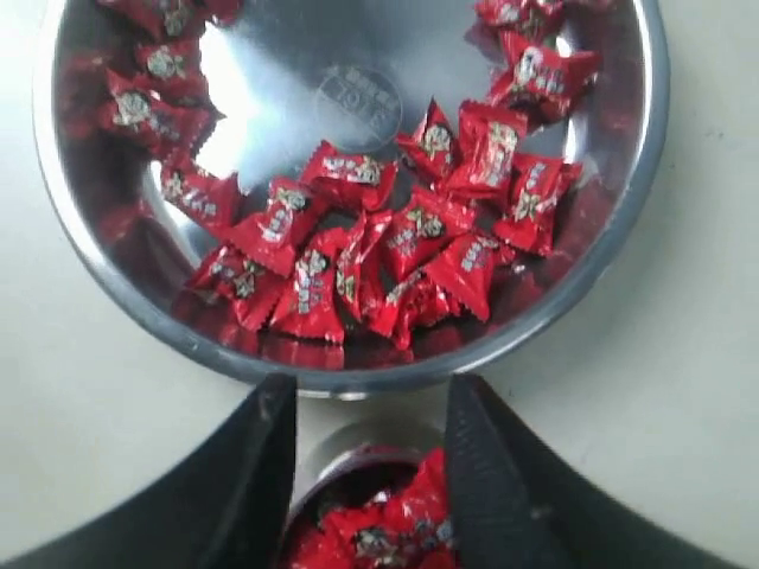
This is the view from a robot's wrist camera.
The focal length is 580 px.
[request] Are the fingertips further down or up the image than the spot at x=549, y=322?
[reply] Down.
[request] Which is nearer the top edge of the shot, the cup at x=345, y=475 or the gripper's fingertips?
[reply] The gripper's fingertips.
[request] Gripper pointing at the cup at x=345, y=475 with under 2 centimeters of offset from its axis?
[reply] No.
